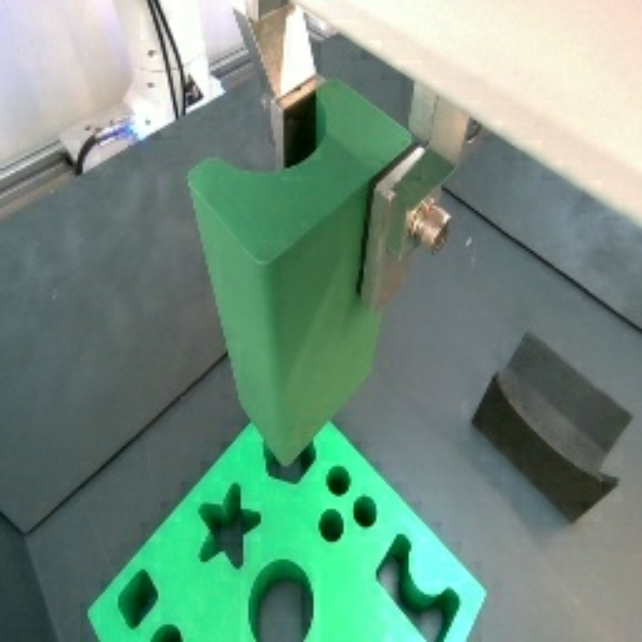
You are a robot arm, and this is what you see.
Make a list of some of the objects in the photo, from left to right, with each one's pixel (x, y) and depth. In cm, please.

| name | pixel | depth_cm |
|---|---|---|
| green board with holes | [367, 565] | 32.7 |
| black curved block | [545, 417] | 43.7 |

